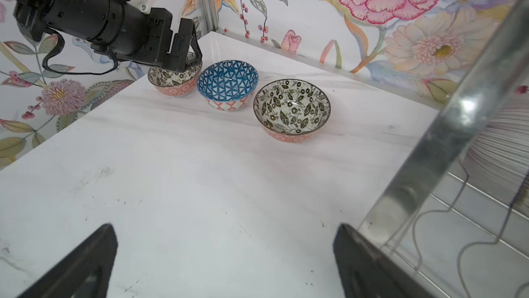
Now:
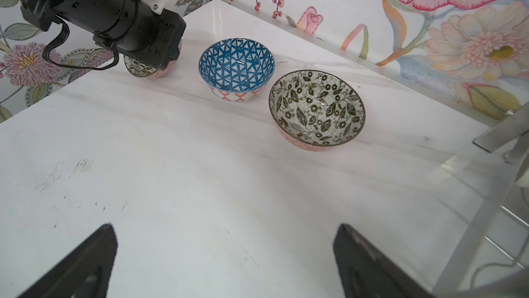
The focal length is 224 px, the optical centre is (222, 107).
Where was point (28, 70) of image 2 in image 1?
[59, 102]
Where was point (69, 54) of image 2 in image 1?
[91, 86]
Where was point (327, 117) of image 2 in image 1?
[305, 116]
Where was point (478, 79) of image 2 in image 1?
[432, 74]
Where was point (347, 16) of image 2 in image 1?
[320, 34]
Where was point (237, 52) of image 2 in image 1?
[229, 71]
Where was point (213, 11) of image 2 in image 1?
[211, 41]
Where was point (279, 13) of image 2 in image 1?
[266, 38]
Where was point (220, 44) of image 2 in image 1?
[214, 66]
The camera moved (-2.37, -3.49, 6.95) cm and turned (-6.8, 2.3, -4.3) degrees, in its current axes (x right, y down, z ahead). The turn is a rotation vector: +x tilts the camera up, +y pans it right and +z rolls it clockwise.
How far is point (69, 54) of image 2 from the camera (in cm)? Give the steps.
Same point in image 1: (91, 86)
Lens distortion: small
Corrected for the turn = (91, 86) rotated by (6.8, -2.3, 4.3) degrees = (79, 47)
Parallax in x = 79 − 69 = 10 px
Pixels from centre = 79 − 222 = -143 px
Depth = (focal length × move right − pixels from centre × move ahead) / parallax = (224 × (-2.37) − (-143) × 6.95) / 10 = (-530.88 − (-993.85)) / 10 = 462.97 / 10 = 46.3 cm
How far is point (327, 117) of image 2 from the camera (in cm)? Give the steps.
Same point in image 1: (305, 116)
Lens distortion: small
Corrected for the turn = (305, 116) rotated by (6.8, -2.3, 4.3) degrees = (295, 95)
Parallax in x = 295 − 327 = -32 px
Pixels from centre = 295 − 222 = 73 px
Depth = (focal length × move right − pixels from centre × move ahead) / parallax = (224 × (-2.37) − 73 × 6.95) / (-32) = (-530.88 − 507.35) / (-32) = -1038.23 / (-32) = 32.4 cm
